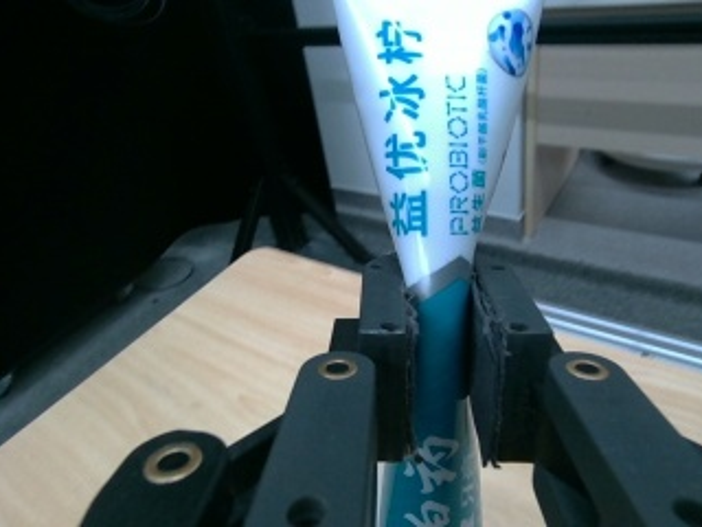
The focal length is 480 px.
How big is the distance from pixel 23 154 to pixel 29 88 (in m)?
0.142

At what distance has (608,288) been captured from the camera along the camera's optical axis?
1.262m

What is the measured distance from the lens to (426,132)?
0.082m

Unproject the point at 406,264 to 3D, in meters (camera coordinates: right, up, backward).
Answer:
(0.011, 0.000, -0.090)

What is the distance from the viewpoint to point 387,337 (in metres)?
0.075

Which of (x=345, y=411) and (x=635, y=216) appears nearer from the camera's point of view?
(x=345, y=411)

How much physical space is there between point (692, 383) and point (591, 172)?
5.331ft

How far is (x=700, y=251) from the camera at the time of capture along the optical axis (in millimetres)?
1303

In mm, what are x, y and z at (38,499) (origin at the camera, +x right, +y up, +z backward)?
(-239, -182, -387)

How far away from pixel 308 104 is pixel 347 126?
0.263 metres

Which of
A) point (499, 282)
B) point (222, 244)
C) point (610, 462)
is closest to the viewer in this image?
point (610, 462)

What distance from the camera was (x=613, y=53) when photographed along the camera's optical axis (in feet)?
3.576

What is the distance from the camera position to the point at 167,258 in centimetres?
174.4

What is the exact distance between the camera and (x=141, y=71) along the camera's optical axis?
126.1 cm

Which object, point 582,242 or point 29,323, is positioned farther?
point 582,242

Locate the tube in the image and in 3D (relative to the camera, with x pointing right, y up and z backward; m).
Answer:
(437, 165), at (0.015, 0.017, -0.083)

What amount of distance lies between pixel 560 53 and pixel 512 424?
1321 mm

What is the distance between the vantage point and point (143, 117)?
51.08 inches
